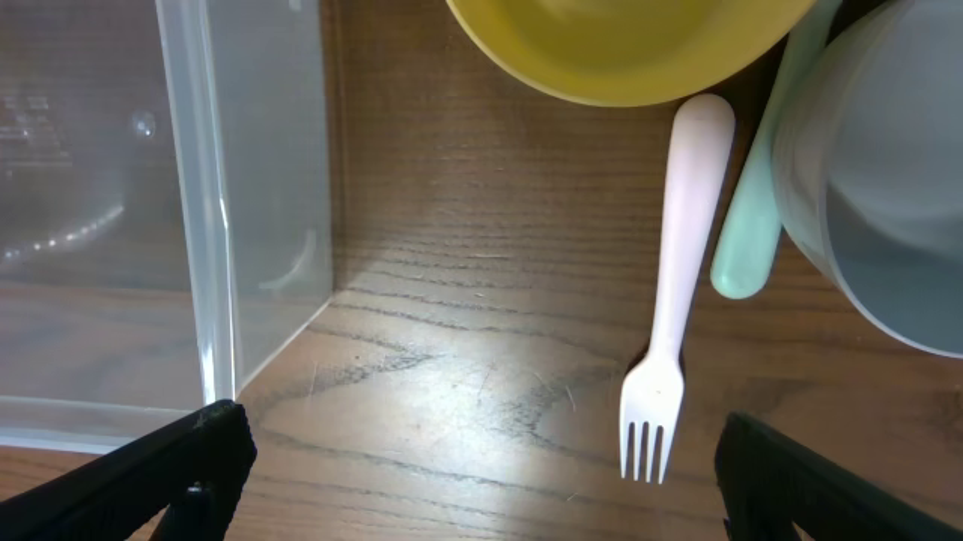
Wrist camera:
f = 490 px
[INFO] Euclidean distance to the fork at 703,126 from fingertips (centimetres): 15
[INFO] remaining stroke from the fingertips to the pale green utensil handle at 744,257 (centimetres): 10
[INFO] required lateral move for the pale green utensil handle at 744,257: right
[INFO] the container at 166,212 left-right offset from the gripper axis (centimetres; count left as positive): +14
[INFO] the container at 166,212 axial distance ahead of gripper (centimetres): 14
